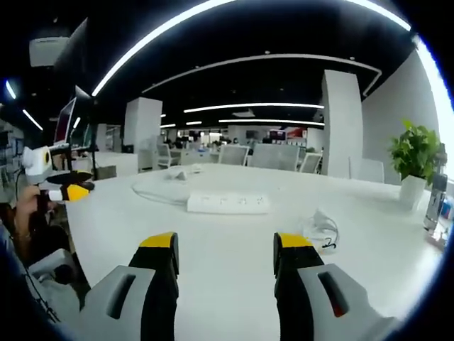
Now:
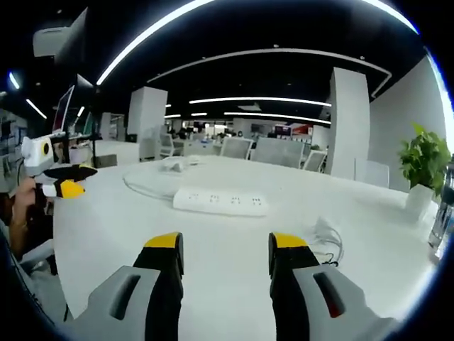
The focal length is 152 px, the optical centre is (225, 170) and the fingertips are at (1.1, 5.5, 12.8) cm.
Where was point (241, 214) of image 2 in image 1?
[248, 213]
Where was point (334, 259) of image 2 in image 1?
[332, 242]
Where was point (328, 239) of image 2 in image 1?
[326, 226]
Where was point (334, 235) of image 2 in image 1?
[330, 223]
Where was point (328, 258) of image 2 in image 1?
[327, 242]
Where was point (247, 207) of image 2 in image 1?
[252, 206]
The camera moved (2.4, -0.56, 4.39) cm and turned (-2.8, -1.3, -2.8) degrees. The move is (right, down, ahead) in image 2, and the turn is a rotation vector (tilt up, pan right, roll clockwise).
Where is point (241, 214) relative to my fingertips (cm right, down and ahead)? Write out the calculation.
Match in image 1: (248, 213)
Lens distortion: small
With the camera's turn undone = (248, 213) rotated by (2.8, 1.3, 2.8) degrees = (249, 206)
Shift in x = 249 - 241 = 8 px, too small to triangulate
Depth ≈ 29.8 cm
Right of the camera ≈ 3.4 cm
Down from the camera ≈ 9.0 cm
From the fingertips = (right, down, depth) - fingertips = (3.4, 9.0, 29.8) - (1.1, 5.5, 12.8) = (2.3, 3.5, 17.0) cm
Would the fingertips close on that exact spot? no
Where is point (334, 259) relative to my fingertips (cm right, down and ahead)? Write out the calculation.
Match in image 1: (332, 242)
Lens distortion: too large to triangulate
Depth ≈ 15.0 cm
Right of the camera ≈ 16.1 cm
Down from the camera ≈ 13.2 cm
From the fingertips = (right, down, depth) - fingertips = (16.1, 13.2, 15.0) - (1.1, 5.5, 12.8) = (15.0, 7.7, 2.2) cm
Would the fingertips close on that exact spot? no
